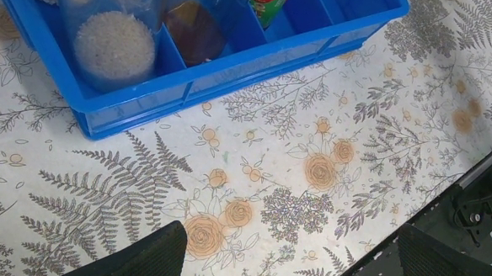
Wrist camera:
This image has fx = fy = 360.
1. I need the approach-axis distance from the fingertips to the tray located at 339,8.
37.4 cm along the approach axis.
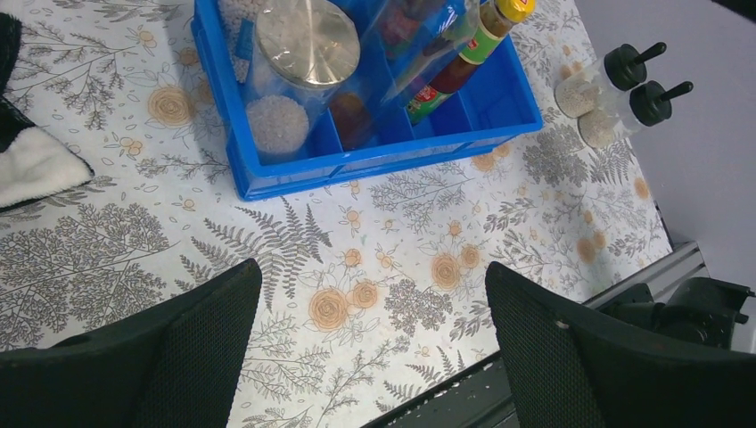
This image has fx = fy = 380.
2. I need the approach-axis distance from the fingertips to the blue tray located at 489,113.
34.6 cm along the approach axis.
